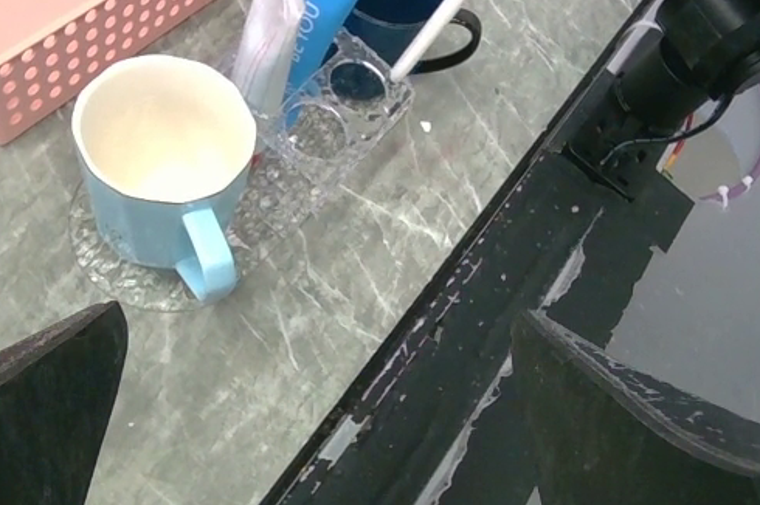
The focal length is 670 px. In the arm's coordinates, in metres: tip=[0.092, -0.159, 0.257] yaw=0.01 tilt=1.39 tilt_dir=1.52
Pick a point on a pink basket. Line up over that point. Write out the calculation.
Pink basket: pixel (138, 28)
Spot straight below the gripper: (202, 484)
Offset right in the image ≈ -0.075 m
Offset up in the image ≈ 0.273 m
Image right, in the arm's axes = (cos(yaw), sin(yaw)) = (cos(0.01), sin(0.01)) = (1.000, 0.010)
Image up, in the arm's axes = (-sin(yaw), cos(yaw)) = (-0.010, 1.000)
Move = offset right · image right + offset up · image up = -0.075 · (1.000, 0.010) + 0.273 · (-0.010, 1.000) = (-0.078, 0.272) m
Goal = tip + move = (0.092, -0.159) + (-0.078, 0.272) = (0.014, 0.113) m
Distance to move = √((-0.078)² + 0.272²) = 0.283 m
Lined up before the move (within 0.02 m)? 0.283 ≥ 0.02, so no
